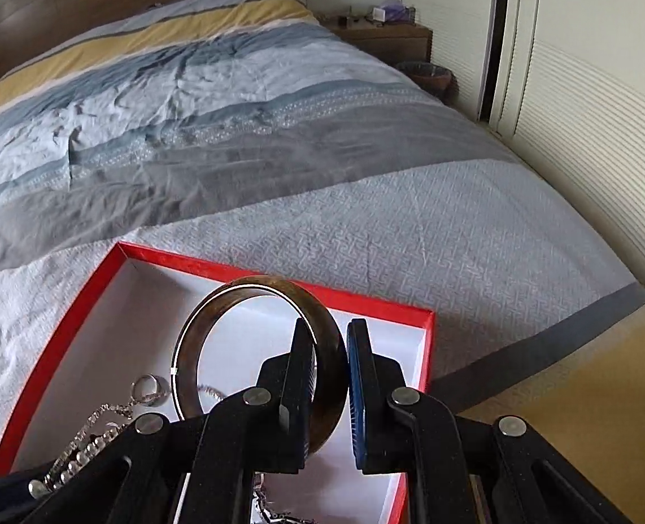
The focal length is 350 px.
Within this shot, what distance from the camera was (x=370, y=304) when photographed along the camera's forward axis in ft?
0.567

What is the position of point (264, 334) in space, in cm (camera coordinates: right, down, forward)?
(-3.4, 4.3, 20.0)

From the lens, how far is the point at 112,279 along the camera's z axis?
0.671ft

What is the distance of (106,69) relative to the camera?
2.576ft

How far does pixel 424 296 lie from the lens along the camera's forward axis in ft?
0.701

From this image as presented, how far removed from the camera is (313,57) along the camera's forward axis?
0.588 m

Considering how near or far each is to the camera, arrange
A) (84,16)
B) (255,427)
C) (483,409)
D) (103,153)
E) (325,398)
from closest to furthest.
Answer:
(255,427) → (325,398) → (483,409) → (103,153) → (84,16)

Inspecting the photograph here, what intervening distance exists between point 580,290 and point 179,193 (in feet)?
1.133

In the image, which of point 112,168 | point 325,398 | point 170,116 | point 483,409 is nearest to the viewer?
point 325,398

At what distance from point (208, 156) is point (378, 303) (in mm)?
267

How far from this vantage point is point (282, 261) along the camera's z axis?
0.774ft

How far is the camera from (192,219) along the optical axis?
27.1cm

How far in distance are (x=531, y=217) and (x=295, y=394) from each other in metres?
0.265

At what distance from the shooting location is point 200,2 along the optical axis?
1.003m

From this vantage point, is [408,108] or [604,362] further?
[408,108]

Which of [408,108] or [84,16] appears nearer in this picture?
[408,108]

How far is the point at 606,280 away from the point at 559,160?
34.60 inches

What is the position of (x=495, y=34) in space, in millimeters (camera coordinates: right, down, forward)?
(609, -794, 923)

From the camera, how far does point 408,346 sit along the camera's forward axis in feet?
0.595

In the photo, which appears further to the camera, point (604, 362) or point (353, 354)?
point (604, 362)

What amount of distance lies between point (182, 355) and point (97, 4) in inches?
68.96

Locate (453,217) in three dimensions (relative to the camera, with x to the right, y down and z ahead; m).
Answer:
(0.103, -0.034, 0.260)
